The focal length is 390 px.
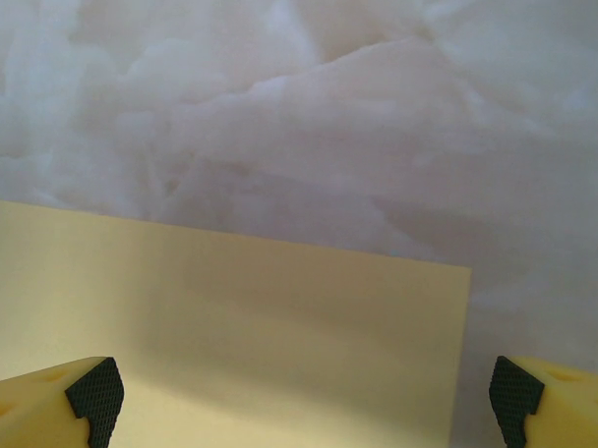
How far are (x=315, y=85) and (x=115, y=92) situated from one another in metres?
0.067

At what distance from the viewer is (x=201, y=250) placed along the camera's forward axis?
4.63 inches

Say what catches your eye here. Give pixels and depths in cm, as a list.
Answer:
- paper (237,325): 11.3 cm

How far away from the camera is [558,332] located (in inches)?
3.74

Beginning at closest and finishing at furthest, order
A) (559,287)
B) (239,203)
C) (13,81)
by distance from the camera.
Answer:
1. (559,287)
2. (239,203)
3. (13,81)

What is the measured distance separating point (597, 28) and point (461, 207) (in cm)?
5.8

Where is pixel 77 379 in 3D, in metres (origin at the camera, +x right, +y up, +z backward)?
(-0.046, -0.032, -0.079)

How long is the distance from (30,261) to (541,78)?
0.166m

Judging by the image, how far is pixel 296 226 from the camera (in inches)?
4.41

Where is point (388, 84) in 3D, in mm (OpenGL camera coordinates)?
(26, 40, -110)

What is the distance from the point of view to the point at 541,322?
9.6 cm

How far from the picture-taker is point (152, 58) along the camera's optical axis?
12.7 centimetres

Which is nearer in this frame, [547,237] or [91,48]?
[547,237]

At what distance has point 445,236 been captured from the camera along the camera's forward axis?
0.103 meters

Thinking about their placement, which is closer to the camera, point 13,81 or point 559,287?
point 559,287

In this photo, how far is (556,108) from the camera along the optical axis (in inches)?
3.93

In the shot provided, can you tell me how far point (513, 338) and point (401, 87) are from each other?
0.074m

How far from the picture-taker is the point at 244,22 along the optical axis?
0.121 m
